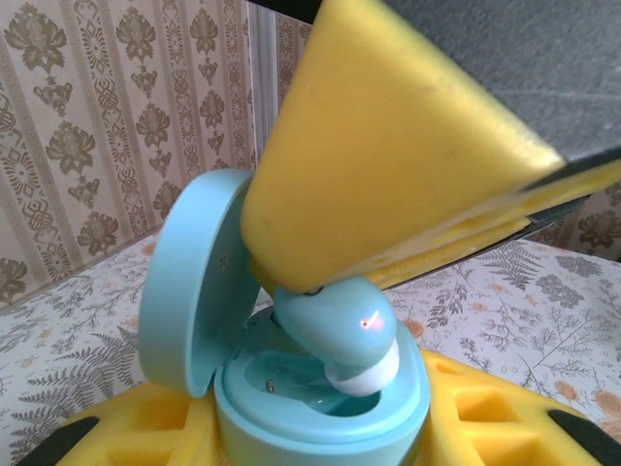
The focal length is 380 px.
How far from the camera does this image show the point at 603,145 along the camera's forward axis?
0.130ft

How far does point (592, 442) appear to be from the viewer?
5.4 centimetres

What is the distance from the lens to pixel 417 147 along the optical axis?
0.139 feet

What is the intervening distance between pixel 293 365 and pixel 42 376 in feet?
1.433

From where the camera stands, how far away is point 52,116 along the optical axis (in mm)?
489

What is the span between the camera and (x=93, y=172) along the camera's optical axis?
0.557 meters

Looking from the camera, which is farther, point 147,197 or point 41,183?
point 147,197

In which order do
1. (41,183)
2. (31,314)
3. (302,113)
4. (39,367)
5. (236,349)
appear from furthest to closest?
(41,183) > (31,314) > (39,367) > (236,349) > (302,113)

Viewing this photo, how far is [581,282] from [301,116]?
62.7 centimetres

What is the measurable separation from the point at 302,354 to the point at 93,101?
594mm

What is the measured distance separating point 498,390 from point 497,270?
550 mm

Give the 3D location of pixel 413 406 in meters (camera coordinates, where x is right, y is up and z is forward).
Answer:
(0.016, -0.028, 0.060)

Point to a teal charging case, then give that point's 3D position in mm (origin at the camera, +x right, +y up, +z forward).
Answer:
(319,414), at (1, -27, 56)

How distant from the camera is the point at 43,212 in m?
0.510

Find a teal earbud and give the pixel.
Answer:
(340, 325)

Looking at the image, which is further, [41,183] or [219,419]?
[41,183]

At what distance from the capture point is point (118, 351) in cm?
41.4

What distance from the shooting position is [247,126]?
2.758ft

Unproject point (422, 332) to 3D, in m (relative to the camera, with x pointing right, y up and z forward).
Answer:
(0.130, -0.118, 0.449)
